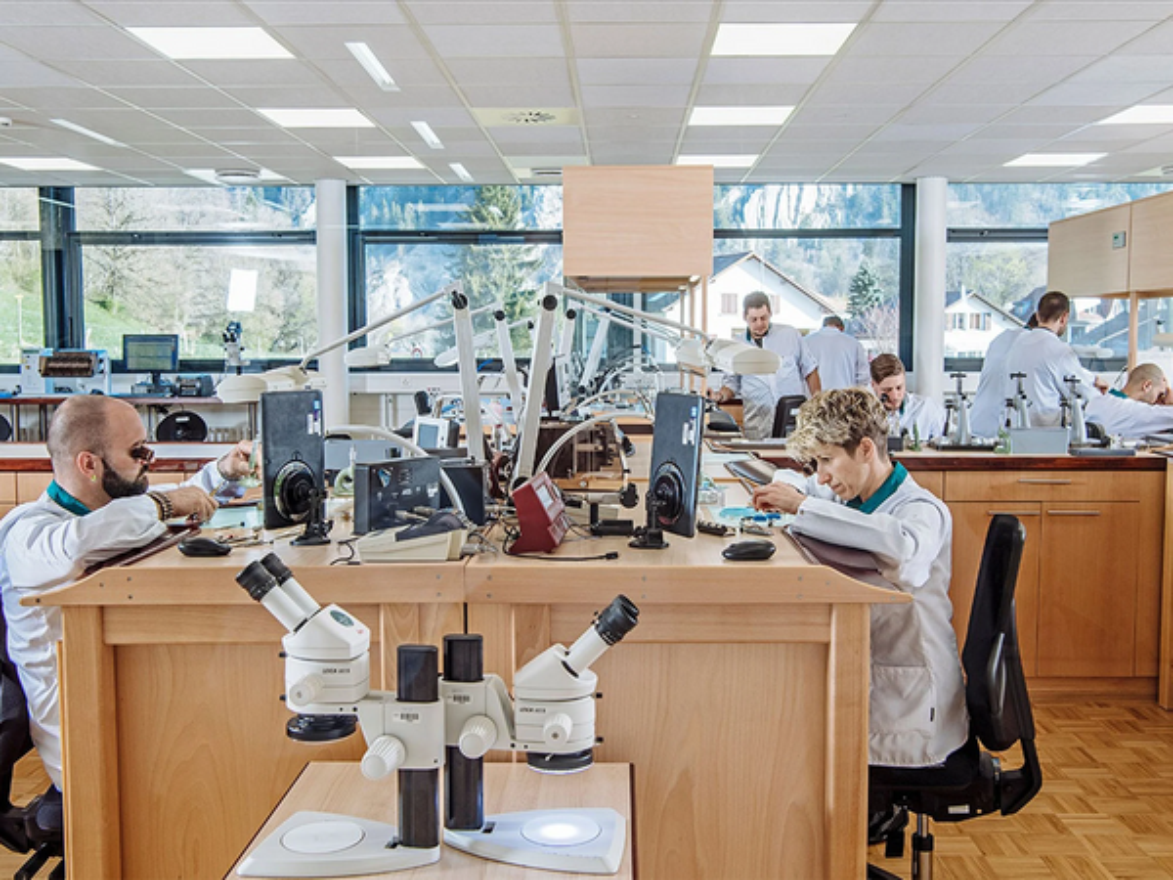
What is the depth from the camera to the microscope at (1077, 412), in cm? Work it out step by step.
Edge pixels: (1069, 376), (1079, 448)
Real size across the view ≈ 28.5 cm
Size in the image = √((1079 − 1069)² + (448 − 376)²) = 73 px
Focal length ≈ 1050 px
Distance from the camera = focal length × real size / size in the image = 1050 × 28.5 / 73 = 409.9 cm
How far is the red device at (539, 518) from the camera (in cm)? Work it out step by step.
Edge pixels: (540, 472), (540, 553)
Real size across the view ≈ 15.4 cm
Size in the image = 553 − 472 = 81 px
Distance from the camera = focal length × real size / size in the image = 1050 × 15.4 / 81 = 199.6 cm
